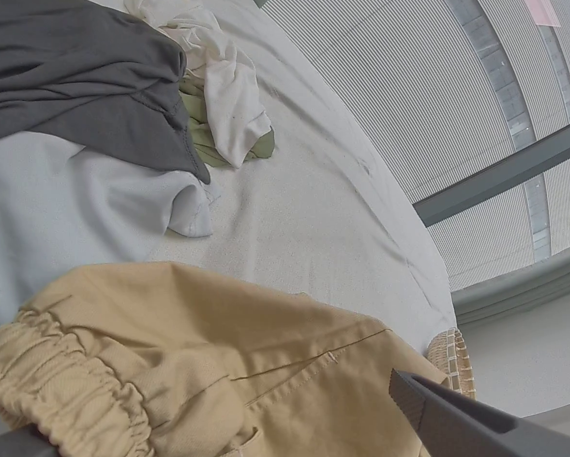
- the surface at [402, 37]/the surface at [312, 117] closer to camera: surface at [312, 117]
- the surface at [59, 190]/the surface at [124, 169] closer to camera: surface at [59, 190]
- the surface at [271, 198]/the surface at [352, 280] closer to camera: surface at [271, 198]
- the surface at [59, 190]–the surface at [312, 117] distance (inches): 20.6
